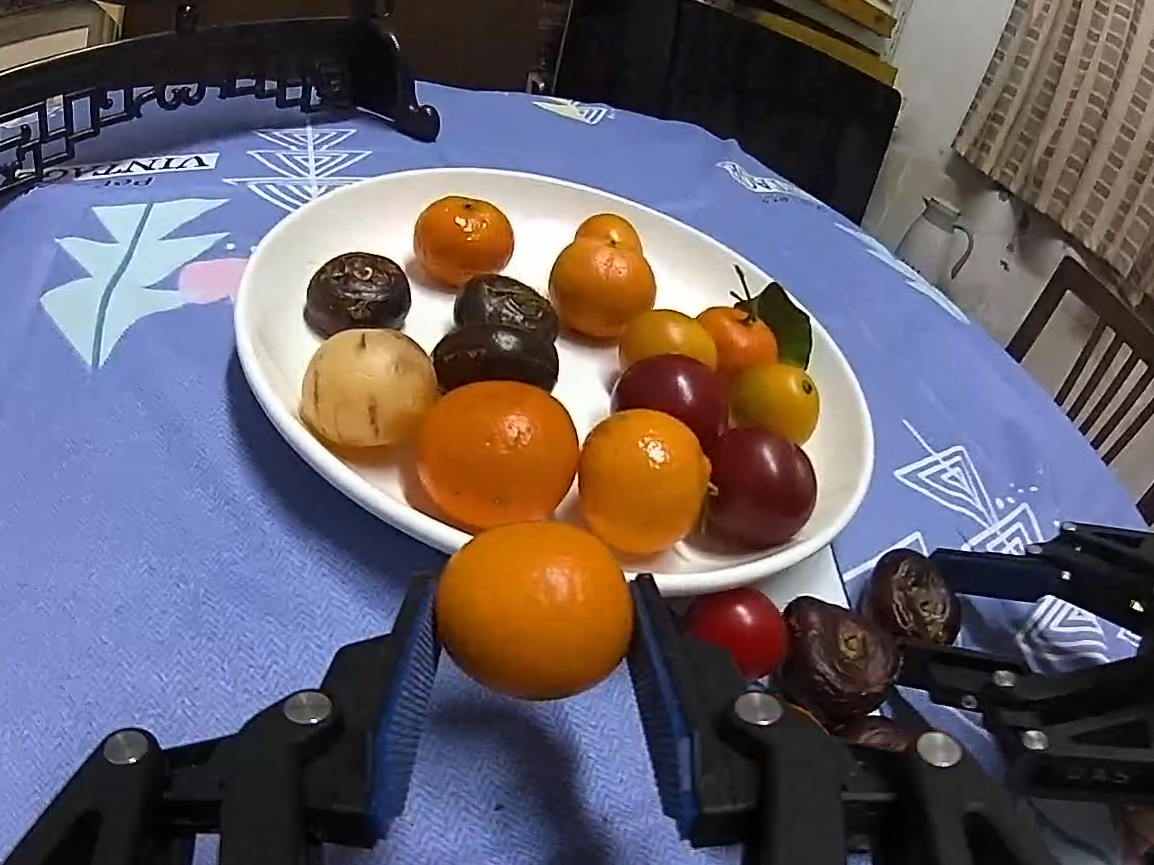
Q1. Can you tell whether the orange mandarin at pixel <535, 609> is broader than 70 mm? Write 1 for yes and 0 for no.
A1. 0

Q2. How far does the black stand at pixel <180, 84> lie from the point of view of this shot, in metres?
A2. It's roughly 0.332 m from the lens.

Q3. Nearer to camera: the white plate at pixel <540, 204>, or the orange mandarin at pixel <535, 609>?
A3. Should be the orange mandarin.

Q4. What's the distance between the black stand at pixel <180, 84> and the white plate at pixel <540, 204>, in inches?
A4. Looks like 11.2 in.

